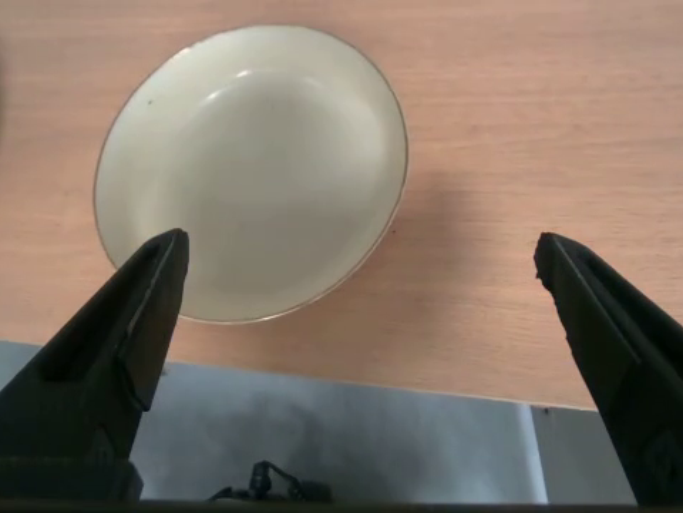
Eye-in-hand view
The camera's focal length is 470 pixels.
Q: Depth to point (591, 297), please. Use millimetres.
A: I'd say 99 mm.
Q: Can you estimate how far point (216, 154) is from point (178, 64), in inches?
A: 1.9 in or so.
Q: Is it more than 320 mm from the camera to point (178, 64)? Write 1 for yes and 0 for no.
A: 0
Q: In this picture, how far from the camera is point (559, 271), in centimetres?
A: It's about 11.4 cm away.
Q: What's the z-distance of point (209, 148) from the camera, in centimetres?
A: Somewhere near 23.2 cm.
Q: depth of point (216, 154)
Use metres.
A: That's 0.232 m.
